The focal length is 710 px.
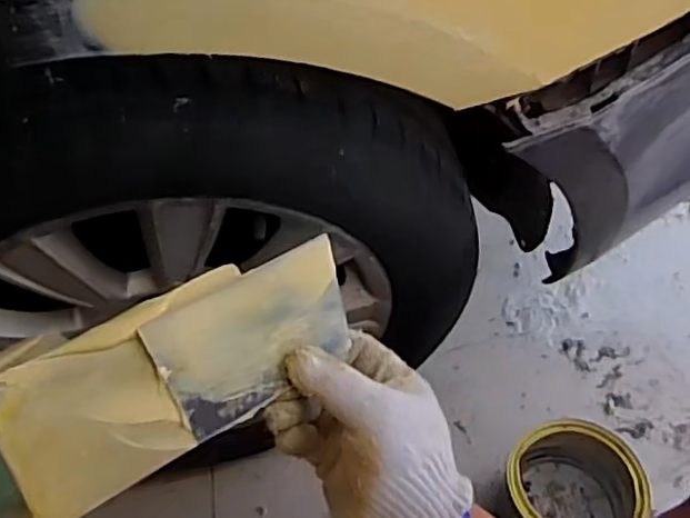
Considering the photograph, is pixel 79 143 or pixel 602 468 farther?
pixel 602 468

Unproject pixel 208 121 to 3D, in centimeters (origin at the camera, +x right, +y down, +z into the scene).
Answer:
(-10.0, -10.1, 52.4)

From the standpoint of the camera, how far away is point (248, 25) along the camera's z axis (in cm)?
41.3

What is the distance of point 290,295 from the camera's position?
17.80 inches

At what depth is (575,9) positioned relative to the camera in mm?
515

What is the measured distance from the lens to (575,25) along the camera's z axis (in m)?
0.519

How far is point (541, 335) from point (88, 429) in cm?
83.2

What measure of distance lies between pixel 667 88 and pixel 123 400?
0.442 metres

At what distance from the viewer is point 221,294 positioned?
0.436 m

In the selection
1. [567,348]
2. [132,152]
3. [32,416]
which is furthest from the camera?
[567,348]

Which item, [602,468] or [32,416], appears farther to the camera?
[602,468]

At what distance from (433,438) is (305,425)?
0.082 metres

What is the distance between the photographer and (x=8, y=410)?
0.369 m

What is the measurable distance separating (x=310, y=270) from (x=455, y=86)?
0.510 feet

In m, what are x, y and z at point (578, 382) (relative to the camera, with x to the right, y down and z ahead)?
(0.340, 0.181, 1.041)

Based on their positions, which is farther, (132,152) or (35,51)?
(132,152)

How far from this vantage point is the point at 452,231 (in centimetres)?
70.4

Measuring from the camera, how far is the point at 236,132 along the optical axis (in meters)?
0.537

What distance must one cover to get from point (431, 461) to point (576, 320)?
2.470ft

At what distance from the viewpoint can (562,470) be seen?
95.0 centimetres

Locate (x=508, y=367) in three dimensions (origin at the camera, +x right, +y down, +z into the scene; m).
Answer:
(0.244, 0.162, 1.066)

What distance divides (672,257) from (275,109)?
854mm

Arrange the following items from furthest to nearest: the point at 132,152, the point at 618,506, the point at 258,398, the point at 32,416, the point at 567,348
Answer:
the point at 567,348, the point at 618,506, the point at 132,152, the point at 258,398, the point at 32,416
